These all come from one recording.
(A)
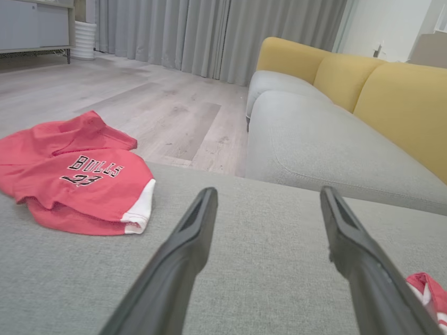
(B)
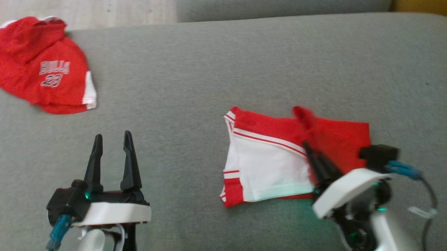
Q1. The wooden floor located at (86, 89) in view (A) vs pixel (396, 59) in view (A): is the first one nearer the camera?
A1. no

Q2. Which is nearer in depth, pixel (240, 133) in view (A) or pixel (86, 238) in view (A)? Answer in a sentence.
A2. Between pixel (240, 133) in view (A) and pixel (86, 238) in view (A), the lens is nearest to pixel (86, 238) in view (A).

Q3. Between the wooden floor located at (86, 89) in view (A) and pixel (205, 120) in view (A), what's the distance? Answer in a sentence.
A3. The segment joining the wooden floor located at (86, 89) in view (A) and pixel (205, 120) in view (A) has a length of 3.0 feet.

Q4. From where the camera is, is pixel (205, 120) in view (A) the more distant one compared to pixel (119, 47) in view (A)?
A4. no

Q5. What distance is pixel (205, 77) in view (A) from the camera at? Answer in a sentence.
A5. From the lens, pixel (205, 77) in view (A) is about 11.7 feet away.

